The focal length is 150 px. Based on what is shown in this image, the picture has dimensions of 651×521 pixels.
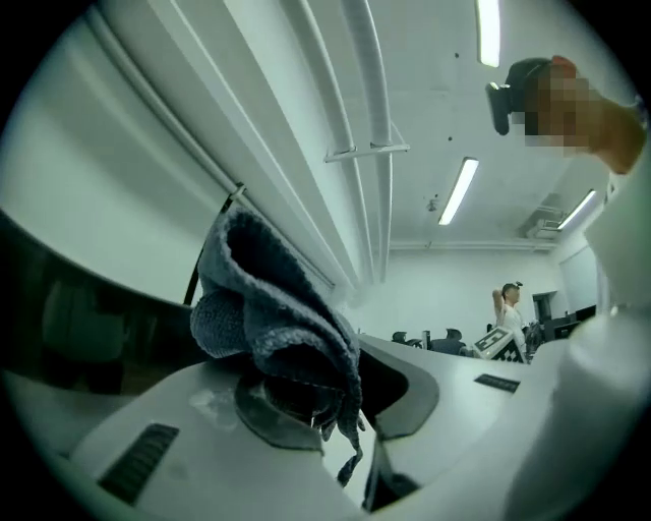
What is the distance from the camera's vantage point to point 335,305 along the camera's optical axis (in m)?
1.975

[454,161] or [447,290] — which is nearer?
[454,161]

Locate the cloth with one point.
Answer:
[272,304]

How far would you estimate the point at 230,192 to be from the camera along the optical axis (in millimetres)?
640

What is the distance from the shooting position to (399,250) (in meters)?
2.970

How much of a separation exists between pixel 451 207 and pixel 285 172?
2.163 meters

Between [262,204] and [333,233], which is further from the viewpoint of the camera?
[333,233]

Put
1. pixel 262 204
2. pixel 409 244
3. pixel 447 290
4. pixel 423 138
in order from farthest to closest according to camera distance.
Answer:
pixel 409 244 > pixel 447 290 > pixel 423 138 > pixel 262 204

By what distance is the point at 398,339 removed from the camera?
2.116 metres

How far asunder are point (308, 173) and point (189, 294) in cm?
83.0

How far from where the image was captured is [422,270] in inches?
102.90

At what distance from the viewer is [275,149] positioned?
2.183 feet

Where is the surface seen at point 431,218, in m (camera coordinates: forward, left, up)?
(2.441, -1.904, 0.743)

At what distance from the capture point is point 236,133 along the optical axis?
0.424 m

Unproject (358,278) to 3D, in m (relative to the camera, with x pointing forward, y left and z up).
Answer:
(2.401, -0.498, -0.308)

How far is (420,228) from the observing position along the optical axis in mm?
2724

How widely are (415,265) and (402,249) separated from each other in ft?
1.393

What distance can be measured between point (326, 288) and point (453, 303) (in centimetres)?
220.9
